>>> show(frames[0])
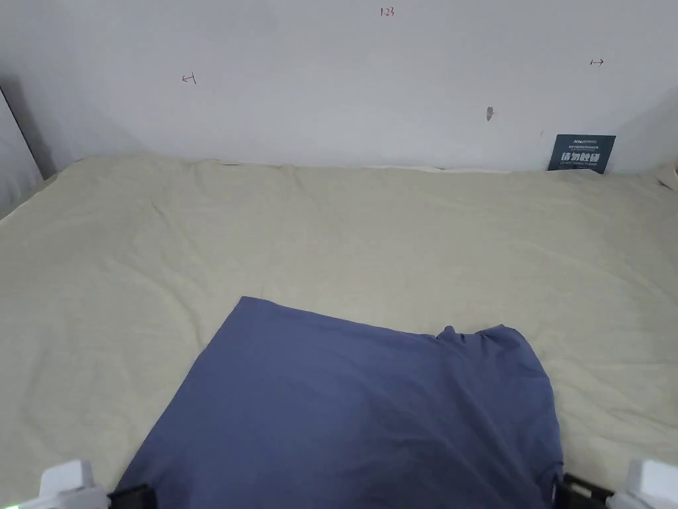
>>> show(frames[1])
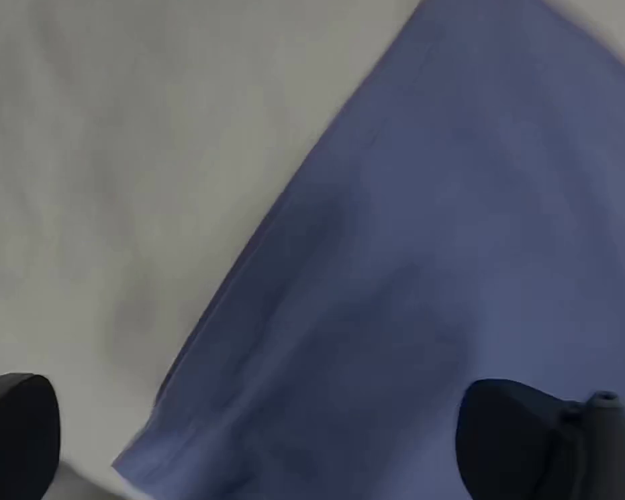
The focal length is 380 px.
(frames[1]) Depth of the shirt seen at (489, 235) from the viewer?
0.19 m

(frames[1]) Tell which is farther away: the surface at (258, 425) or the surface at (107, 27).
The surface at (107, 27)

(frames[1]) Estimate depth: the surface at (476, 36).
0.25 m

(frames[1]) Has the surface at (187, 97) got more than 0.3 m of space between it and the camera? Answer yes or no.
No

